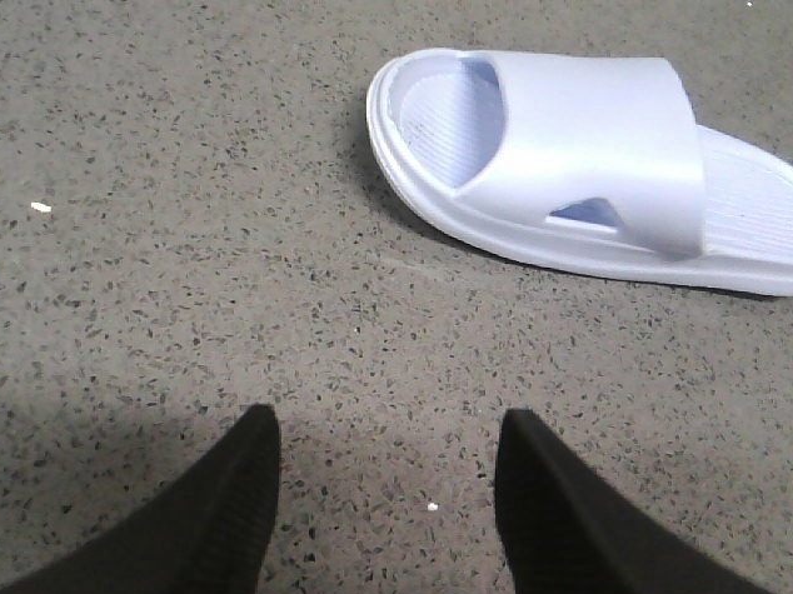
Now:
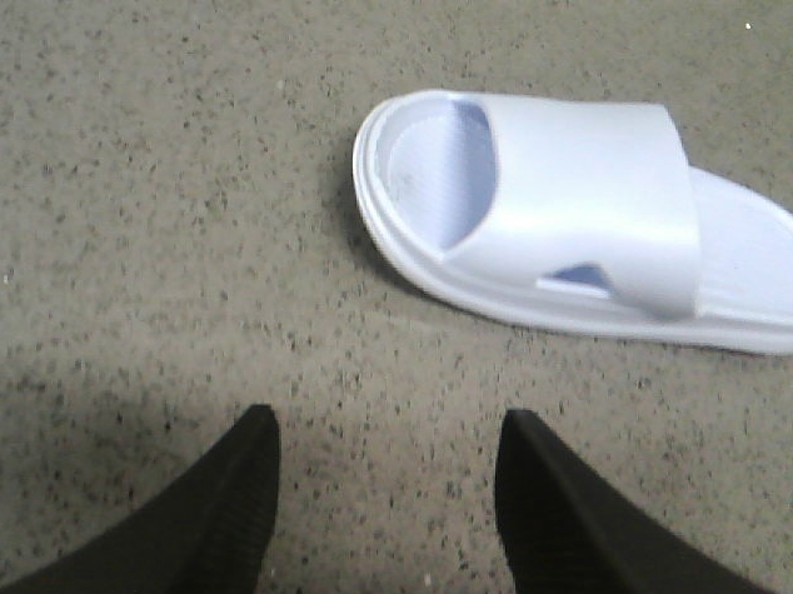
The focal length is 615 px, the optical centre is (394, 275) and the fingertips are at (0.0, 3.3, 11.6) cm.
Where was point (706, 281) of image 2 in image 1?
[713, 226]
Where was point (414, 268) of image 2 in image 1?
[427, 205]
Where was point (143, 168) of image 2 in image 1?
[167, 118]
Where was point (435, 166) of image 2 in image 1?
[446, 118]
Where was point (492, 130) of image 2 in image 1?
[500, 81]
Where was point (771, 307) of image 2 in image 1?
[777, 248]
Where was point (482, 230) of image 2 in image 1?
[492, 167]
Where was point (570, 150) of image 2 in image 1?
[577, 96]
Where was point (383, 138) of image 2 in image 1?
[395, 87]
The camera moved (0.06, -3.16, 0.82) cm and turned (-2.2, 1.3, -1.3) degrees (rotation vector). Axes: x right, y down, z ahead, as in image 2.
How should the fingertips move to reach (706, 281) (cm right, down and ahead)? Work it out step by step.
Match in image 1: (713, 226)
Lens distortion: small
Without the rotation = (713, 226) rotated by (2.2, -1.3, 1.3) degrees = (698, 210)
Shift in y = 210 - 281 = -71 px
Pixels from centre = 210 - 275 = -65 px
Depth = (focal length × move down - pixels from centre × move ahead) / shift = (615 × (-3.16) - (-65) × 0.82) / (-71) = (-1943.4 - (-53.3)) / (-71) = -1890.1 / (-71) = 26.6 cm
Right of the camera ≈ 13.3 cm
Down from the camera ≈ 0.3 cm
From the fingertips = (right, down, depth) - fingertips = (13.3, 0.3, 26.6) - (0.0, 3.3, 11.6) = (13.3, -3.0, 15.0) cm
Would the fingertips close on that exact spot? no
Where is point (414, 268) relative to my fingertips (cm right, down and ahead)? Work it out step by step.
Match in image 1: (427, 205)
Lens distortion: small
Without the rotation = (427, 205) rotated by (2.2, -1.3, 1.3) degrees = (415, 182)
Shift in y = 182 - 268 = -86 px
Pixels from centre = 182 - 275 = -93 px
Depth = (focal length × move down - pixels from centre × move ahead) / shift = (615 × (-3.16) - (-93) × 0.82) / (-86) = (-1943.4 - (-76.26)) / (-86) = -1867.14 / (-86) = 21.7 cm
Right of the camera = (x - centre x) × depth / focal length = (414 - 394) × 21.7 / 615 = 0.7 cm
Down from the camera = (y - centre y) × depth / focal length = (268 - 275) × 21.7 / 615 = -0.2 cm
From the fingertips = (right, down, depth) - fingertips = (0.7, -0.2, 21.7) - (0.0, 3.3, 11.6) = (0.7, -3.5, 10.1) cm
Would the fingertips close on that exact spot? no
